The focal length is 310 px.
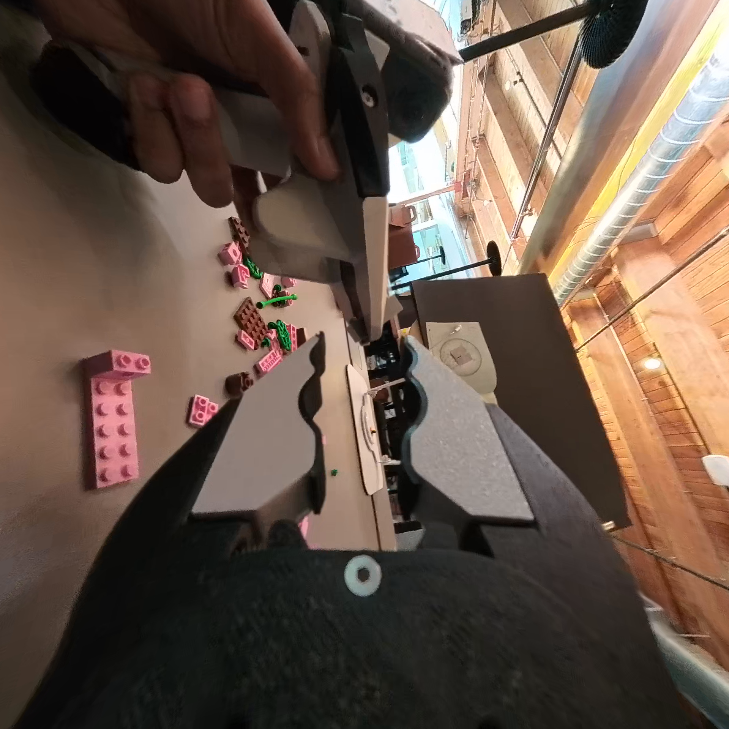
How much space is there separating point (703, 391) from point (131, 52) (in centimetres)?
395.5

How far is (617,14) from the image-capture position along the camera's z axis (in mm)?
1183

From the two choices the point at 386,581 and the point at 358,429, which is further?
the point at 358,429

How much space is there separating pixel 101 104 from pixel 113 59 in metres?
0.017

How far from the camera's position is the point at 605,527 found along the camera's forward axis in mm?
492

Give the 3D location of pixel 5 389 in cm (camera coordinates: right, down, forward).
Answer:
(-10.8, 0.8, 9.2)

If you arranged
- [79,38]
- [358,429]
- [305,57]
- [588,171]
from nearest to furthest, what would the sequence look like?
1. [79,38]
2. [305,57]
3. [358,429]
4. [588,171]

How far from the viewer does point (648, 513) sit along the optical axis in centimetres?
400.5

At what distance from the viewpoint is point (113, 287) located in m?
0.135

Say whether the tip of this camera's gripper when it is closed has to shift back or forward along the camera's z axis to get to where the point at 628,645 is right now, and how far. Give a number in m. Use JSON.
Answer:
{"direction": "back", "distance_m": 0.107}

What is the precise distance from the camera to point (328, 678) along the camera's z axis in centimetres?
4.0

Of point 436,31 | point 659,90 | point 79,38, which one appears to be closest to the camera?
point 79,38

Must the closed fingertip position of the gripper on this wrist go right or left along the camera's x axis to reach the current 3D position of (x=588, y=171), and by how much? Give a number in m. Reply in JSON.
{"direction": "right", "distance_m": 2.032}

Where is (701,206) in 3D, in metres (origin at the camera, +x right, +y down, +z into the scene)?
(2.879, -1.353, 2.616)

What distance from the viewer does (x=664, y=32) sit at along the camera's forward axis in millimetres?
1850

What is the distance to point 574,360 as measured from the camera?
552mm

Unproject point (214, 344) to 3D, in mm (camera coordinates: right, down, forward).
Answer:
(-95, -12, 195)

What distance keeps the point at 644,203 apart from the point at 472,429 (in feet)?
10.844

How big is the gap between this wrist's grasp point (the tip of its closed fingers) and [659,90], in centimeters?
346.6

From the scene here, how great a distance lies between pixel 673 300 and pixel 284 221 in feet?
13.440

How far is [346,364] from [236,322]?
32.8 centimetres

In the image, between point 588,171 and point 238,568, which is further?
point 588,171

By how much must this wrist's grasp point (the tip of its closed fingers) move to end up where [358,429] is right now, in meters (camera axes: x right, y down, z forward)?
(-0.011, 0.124, 0.363)

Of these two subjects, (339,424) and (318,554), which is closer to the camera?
(318,554)

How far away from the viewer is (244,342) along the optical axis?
0.727 ft

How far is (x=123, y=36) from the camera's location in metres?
0.115

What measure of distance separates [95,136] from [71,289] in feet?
0.212
